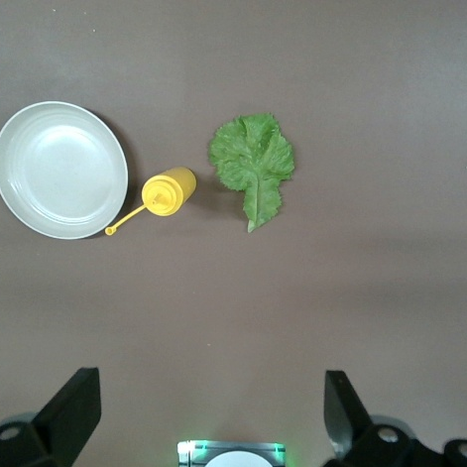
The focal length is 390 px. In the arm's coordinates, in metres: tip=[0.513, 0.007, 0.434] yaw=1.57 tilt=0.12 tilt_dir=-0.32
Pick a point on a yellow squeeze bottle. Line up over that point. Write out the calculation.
Yellow squeeze bottle: at (170, 188)
Where the gripper would land: (241, 215)
Gap right in the picture ≈ -0.075 m
Gap up in the picture ≈ 0.055 m
Picture right, in the arm's axes = (cos(yaw), sin(yaw)) = (cos(1.57), sin(1.57)) = (0.001, 1.000)
Picture up, in the arm's axes = (-sin(yaw), cos(yaw)) = (-1.000, 0.001)
Move = gap right · picture right + gap up · picture up = -0.075 · (0.001, 1.000) + 0.055 · (-1.000, 0.001) = (-0.055, -0.075) m
New position = tip + move = (0.513, 0.007) + (-0.055, -0.075) = (0.458, -0.068) m
Distance to move = √((-0.055)² + (-0.075)²) = 0.093 m
Already lined up (within 0.02 m)? 0.093 ≥ 0.02, so no
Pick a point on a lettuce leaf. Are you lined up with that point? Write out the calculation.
Lettuce leaf: at (251, 156)
Where the gripper would land: (241, 215)
Gap right in the picture ≈ 0.016 m
Gap up in the picture ≈ 0.088 m
Picture right, in the arm's axes = (cos(yaw), sin(yaw)) = (cos(1.57), sin(1.57)) = (0.001, 1.000)
Picture up, in the arm's axes = (-sin(yaw), cos(yaw)) = (-1.000, 0.001)
Move = gap right · picture right + gap up · picture up = 0.016 · (0.001, 1.000) + 0.088 · (-1.000, 0.001) = (-0.088, 0.016) m
New position = tip + move = (0.513, 0.007) + (-0.088, 0.016) = (0.425, 0.023) m
Distance to move = √((-0.088)² + 0.016²) = 0.089 m
Lined up (within 0.02 m)? 0.089 ≥ 0.02, so no
